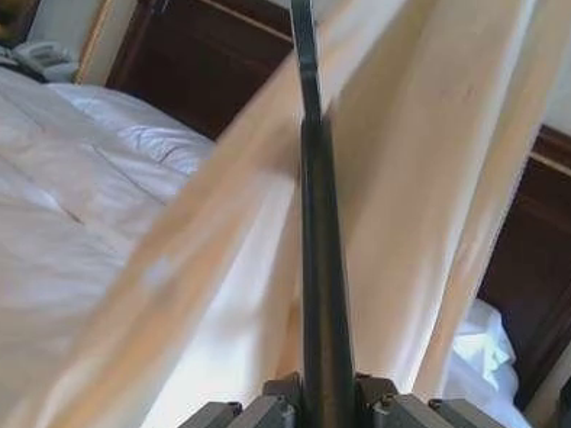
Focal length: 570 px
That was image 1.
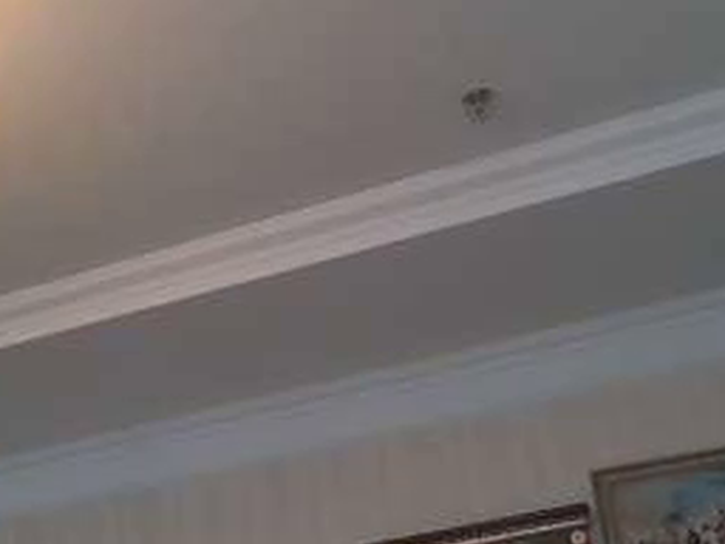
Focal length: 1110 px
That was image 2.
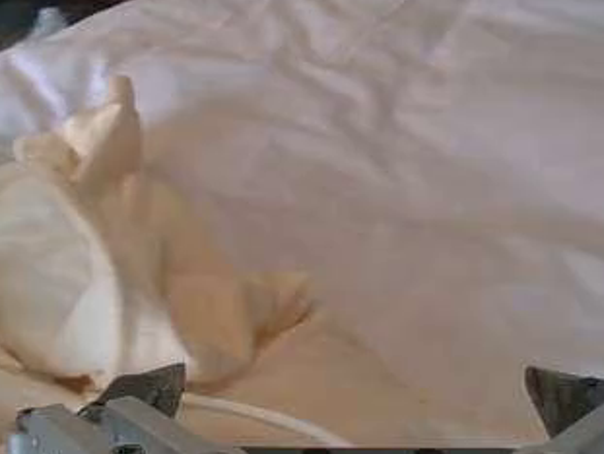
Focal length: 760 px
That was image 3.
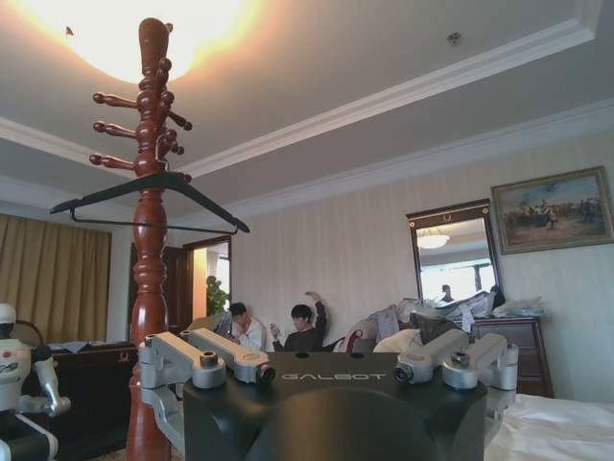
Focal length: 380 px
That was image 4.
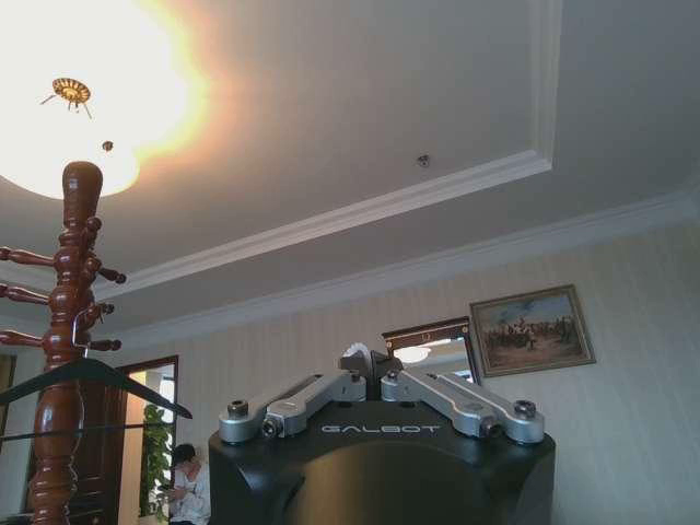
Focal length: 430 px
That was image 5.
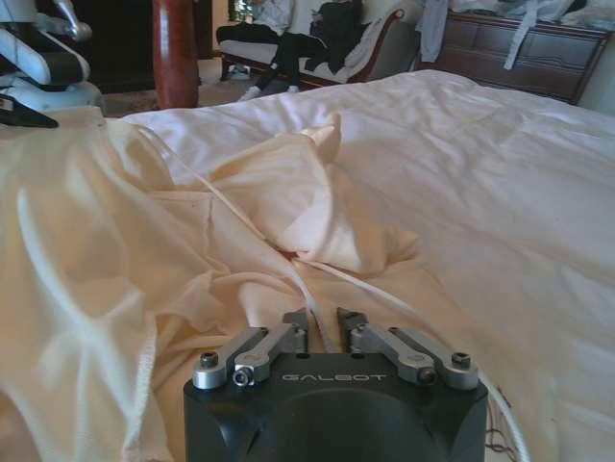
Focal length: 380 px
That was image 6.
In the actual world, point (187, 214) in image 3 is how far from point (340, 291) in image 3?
roughly 13 centimetres
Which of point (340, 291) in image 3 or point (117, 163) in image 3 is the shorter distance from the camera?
point (340, 291) in image 3
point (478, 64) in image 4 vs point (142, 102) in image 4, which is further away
point (478, 64) in image 4
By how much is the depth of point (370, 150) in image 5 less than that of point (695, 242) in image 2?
79 centimetres
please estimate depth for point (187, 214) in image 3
roughly 52 centimetres
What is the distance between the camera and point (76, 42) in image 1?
roughly 246 centimetres
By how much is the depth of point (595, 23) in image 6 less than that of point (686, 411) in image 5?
57 centimetres
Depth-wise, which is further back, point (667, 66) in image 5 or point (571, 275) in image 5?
point (571, 275) in image 5
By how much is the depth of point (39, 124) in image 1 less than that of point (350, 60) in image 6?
182 centimetres
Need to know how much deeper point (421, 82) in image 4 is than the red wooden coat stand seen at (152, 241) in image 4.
roughly 185 centimetres
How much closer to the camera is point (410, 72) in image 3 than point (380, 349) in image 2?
300 centimetres
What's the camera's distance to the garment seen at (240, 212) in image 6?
roughly 31 centimetres
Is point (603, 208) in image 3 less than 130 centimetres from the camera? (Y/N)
Y
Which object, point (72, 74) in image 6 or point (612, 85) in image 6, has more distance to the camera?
point (612, 85) in image 6
